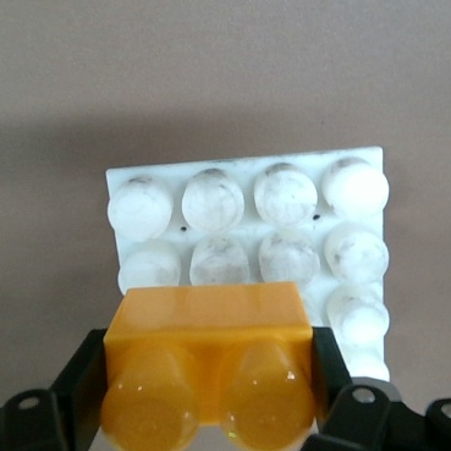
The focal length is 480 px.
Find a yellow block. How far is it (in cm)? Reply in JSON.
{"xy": [208, 361], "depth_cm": 13.5}
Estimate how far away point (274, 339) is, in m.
0.14
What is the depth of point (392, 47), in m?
0.21
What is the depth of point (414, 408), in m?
0.25
